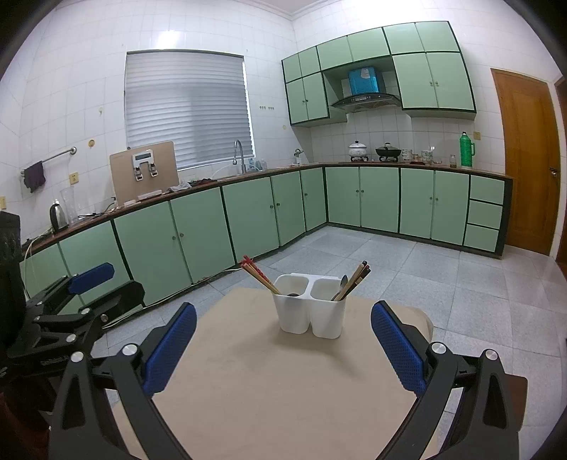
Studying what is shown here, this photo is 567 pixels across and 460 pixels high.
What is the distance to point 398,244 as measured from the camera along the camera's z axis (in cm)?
198.4

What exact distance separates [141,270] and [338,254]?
64.52 inches

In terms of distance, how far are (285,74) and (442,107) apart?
2.121 m

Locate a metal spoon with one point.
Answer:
(342, 285)

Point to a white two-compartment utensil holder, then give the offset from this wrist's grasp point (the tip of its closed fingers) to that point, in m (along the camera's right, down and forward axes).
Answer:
[310, 305], offset (0.052, 0.091, 0.284)

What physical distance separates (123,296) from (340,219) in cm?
263.4

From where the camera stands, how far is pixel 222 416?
0.276 m

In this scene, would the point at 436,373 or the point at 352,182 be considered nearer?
the point at 436,373

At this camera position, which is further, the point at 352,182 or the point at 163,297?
the point at 352,182

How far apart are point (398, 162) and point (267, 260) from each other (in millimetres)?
1661

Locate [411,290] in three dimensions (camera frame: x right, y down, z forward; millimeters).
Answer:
(884, 339, 1287)

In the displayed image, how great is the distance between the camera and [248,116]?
2252mm

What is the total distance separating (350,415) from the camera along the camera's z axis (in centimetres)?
25.7

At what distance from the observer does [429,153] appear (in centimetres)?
163.5

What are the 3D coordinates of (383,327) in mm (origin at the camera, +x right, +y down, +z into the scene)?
(51, 44, 96)

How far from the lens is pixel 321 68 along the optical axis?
201.9cm

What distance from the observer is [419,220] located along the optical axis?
187.6cm

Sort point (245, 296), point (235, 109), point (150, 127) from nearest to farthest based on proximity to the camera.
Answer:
point (245, 296)
point (150, 127)
point (235, 109)

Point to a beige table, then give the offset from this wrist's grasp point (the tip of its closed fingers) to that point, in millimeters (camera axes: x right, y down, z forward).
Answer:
(283, 385), offset (-1, 233, 211)

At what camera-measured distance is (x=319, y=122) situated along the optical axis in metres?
2.578
